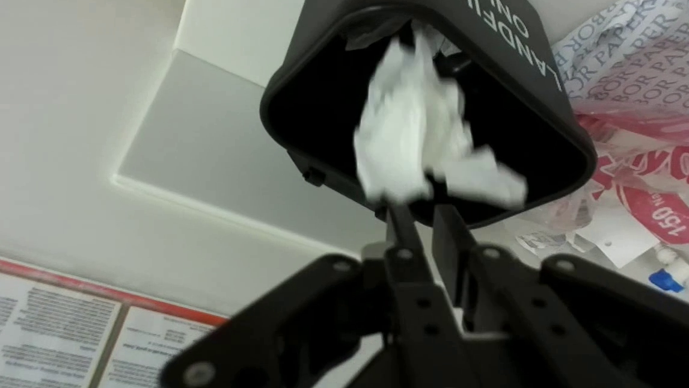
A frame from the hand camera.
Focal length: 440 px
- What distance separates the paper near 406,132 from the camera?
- Roughly 7.6 inches
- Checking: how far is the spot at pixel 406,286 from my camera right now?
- Roughly 4.1 inches
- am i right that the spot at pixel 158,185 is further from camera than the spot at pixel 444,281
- Yep
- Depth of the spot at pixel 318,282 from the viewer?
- Roughly 4.4 inches
